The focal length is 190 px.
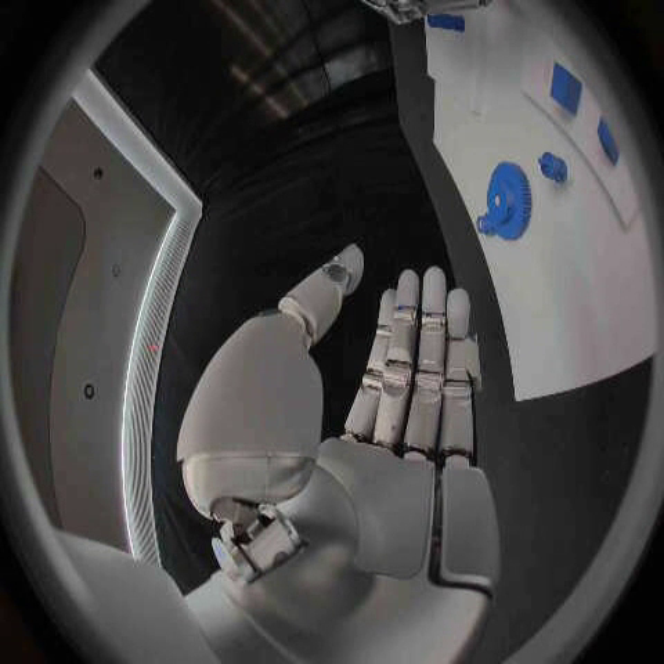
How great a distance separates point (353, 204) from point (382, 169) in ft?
0.82

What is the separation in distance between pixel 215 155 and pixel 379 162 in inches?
47.95

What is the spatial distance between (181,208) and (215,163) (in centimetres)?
40.5

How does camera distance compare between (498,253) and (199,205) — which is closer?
(498,253)

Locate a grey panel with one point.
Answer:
(76,345)

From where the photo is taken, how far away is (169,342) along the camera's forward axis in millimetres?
1181

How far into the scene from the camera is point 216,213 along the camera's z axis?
1.26 meters

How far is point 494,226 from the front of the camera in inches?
4.03

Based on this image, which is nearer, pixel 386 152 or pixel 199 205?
pixel 386 152

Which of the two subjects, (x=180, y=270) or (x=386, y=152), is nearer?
(x=386, y=152)

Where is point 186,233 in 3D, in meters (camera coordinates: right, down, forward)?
(-1.252, -0.676, 1.224)

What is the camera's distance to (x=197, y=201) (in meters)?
1.24

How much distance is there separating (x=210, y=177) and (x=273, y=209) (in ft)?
2.53

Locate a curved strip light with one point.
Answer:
(145, 345)

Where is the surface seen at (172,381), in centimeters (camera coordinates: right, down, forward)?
(-122.2, 28.5, 110.1)

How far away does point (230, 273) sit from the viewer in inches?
41.60

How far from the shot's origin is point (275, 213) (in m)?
1.04

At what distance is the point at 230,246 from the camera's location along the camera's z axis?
1.11m

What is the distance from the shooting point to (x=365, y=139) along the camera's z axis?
0.96 meters
